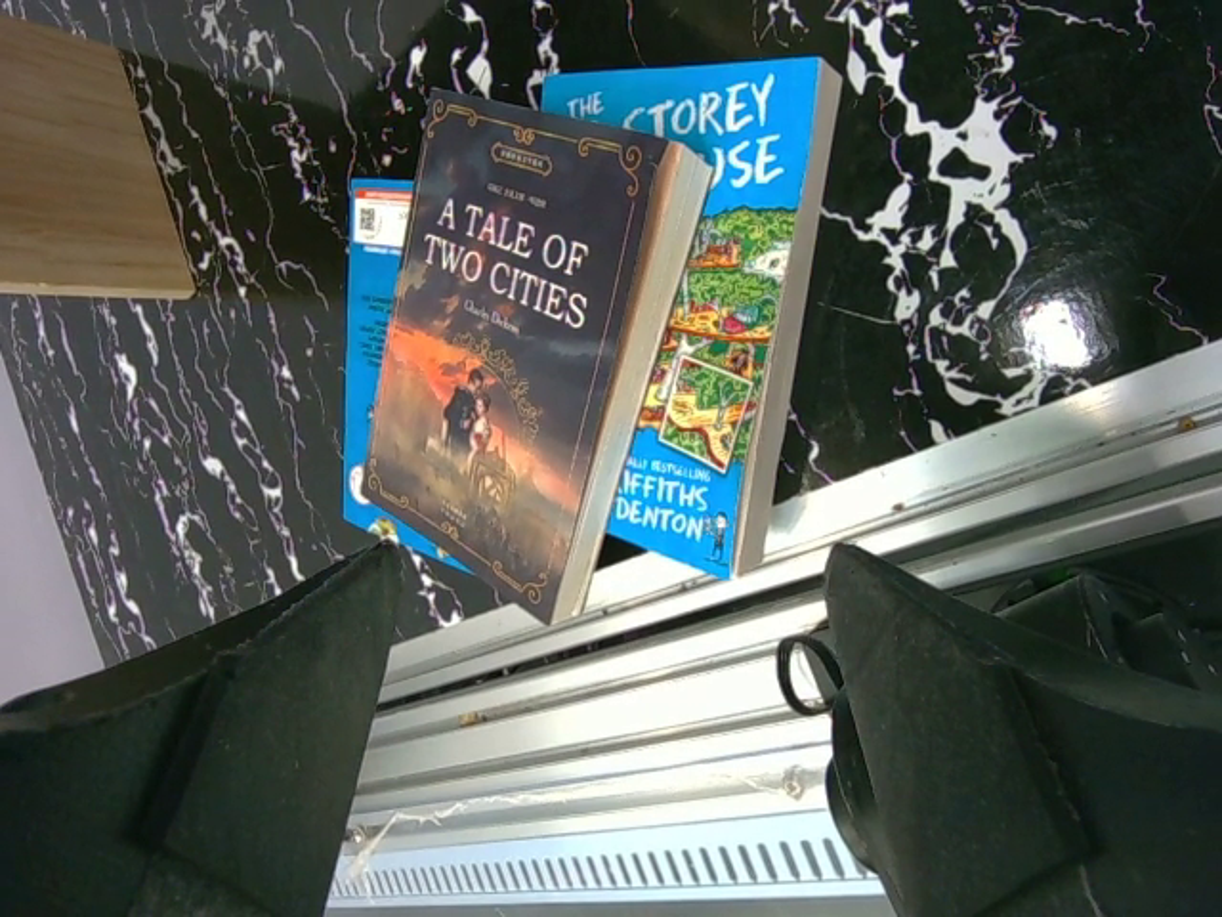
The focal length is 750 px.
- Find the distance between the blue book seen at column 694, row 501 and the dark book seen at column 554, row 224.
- 12.7 cm
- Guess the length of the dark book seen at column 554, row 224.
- 20.5 cm
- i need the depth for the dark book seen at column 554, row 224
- 30.3 cm
